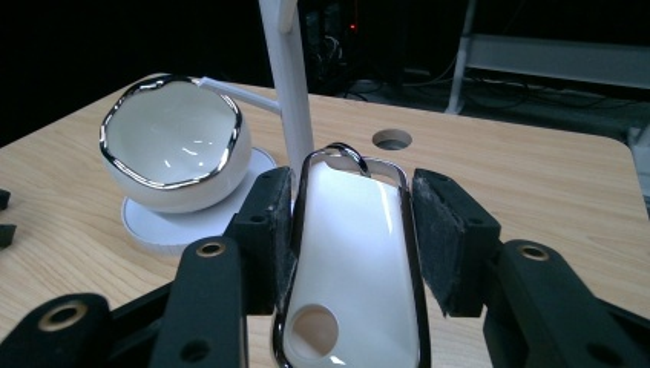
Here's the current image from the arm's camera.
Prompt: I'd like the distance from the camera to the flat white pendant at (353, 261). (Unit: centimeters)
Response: It's 8.3cm away.

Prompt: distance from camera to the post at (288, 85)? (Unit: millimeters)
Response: It's 196mm away.

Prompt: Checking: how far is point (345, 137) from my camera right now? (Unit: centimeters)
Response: I'd say 43.7cm.

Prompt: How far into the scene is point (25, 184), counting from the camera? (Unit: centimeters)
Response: It's 42.8cm away.

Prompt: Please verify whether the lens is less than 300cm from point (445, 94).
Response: Yes.

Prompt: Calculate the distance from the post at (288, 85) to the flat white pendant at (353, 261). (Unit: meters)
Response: Approximately 0.140m.

